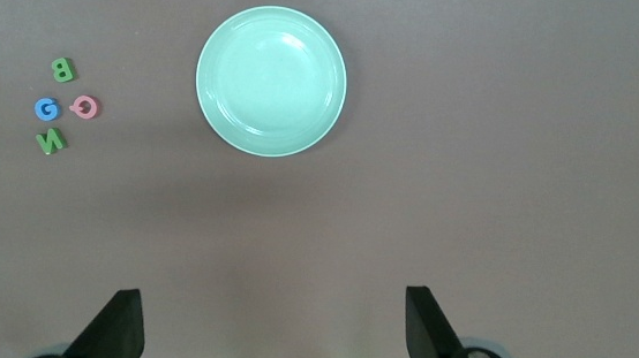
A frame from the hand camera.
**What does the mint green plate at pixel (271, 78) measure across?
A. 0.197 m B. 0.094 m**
A

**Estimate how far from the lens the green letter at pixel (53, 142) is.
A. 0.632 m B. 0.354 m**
A

